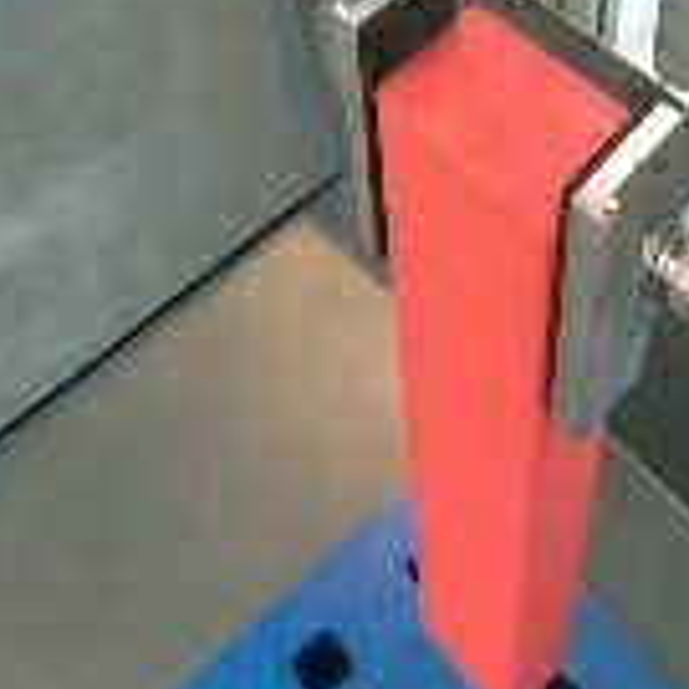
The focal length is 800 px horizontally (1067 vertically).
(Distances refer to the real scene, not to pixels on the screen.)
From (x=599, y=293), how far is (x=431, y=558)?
0.328 feet

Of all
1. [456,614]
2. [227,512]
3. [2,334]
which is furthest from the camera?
[2,334]

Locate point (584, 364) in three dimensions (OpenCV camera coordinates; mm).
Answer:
(38, 2, 123)

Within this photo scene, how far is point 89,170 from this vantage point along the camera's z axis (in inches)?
21.39

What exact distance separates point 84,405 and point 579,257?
1.470 feet

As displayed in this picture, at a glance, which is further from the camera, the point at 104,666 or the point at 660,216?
the point at 104,666

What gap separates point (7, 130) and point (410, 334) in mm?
441

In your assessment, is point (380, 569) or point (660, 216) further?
point (380, 569)

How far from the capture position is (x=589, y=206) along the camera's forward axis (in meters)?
0.110

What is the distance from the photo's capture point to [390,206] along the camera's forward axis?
14.2cm

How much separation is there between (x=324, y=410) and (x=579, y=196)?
39.0 centimetres

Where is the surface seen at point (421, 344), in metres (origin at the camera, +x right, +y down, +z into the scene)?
(0.015, 0.000, 0.155)

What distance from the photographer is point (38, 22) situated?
0.541m

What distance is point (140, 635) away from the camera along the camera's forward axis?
43.0 centimetres

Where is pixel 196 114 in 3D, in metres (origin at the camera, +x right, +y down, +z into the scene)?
(-0.098, -0.115, 0.573)

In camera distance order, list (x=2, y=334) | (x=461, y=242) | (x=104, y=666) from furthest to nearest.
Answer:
1. (x=2, y=334)
2. (x=104, y=666)
3. (x=461, y=242)

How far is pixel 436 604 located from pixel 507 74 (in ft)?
0.393

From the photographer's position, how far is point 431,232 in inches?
5.36

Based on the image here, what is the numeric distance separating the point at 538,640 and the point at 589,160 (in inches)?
4.29

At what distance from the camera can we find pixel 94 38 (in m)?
0.553

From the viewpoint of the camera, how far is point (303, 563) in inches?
17.41

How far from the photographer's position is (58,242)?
53.3 cm

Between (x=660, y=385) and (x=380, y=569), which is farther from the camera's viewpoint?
(x=660, y=385)
